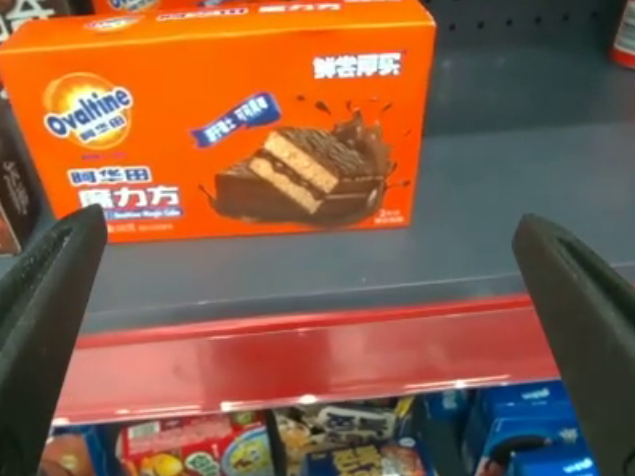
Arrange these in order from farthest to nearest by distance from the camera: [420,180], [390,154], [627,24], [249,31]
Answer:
[627,24]
[420,180]
[390,154]
[249,31]

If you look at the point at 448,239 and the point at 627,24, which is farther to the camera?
the point at 627,24

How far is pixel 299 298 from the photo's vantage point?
22.8cm

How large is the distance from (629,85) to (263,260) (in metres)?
0.319

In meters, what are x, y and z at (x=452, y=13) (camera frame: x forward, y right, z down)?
(0.460, 0.113, -0.189)

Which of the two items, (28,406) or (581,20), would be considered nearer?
(28,406)

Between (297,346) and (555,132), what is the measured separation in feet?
0.757

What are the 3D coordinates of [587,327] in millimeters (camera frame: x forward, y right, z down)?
(102, 50, 17)

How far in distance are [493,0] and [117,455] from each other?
55.3 centimetres

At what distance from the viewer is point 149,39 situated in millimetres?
200

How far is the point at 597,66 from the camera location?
0.432 meters

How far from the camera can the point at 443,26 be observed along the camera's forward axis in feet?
1.525

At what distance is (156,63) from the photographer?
0.671ft

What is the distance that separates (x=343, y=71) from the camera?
0.703ft

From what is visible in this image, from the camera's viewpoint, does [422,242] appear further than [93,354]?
Yes

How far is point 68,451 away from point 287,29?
0.504 metres

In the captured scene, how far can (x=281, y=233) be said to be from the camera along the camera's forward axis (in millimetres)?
262

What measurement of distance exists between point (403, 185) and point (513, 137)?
0.131m

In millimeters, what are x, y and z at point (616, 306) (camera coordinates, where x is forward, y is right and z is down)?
(101, 55, 13)

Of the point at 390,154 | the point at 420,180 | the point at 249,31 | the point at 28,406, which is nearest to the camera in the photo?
the point at 28,406

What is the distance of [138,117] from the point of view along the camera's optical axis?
8.57 inches

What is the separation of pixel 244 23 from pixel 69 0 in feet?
0.775

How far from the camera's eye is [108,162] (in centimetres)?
22.8
